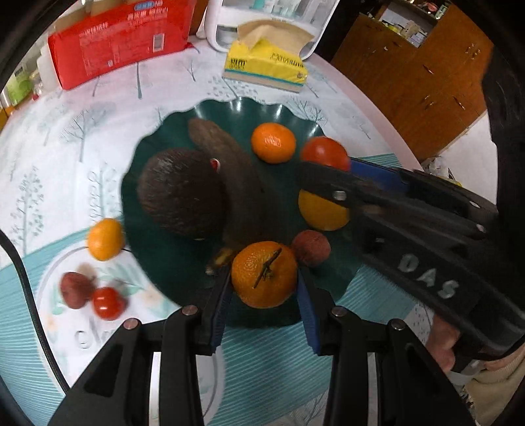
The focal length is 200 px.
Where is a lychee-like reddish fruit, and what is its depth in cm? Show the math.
Location: (311, 247)
Edges: (302, 231), (320, 263)
Span in the image = sqrt((320 - 302)**2 + (263 - 231)**2) = 37 px
True span ~ 3.0 cm
Distance from the camera = focal length * true span / span in the image = 200 * 3.0 / 37 = 16.2 cm
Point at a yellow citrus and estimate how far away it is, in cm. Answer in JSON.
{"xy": [323, 213], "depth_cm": 16.3}
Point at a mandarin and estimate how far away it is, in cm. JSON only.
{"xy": [264, 274], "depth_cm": 9.6}
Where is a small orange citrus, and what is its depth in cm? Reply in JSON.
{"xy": [105, 239], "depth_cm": 11.8}
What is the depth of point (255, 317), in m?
0.131
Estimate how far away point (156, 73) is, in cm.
23.9
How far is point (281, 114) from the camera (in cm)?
22.1
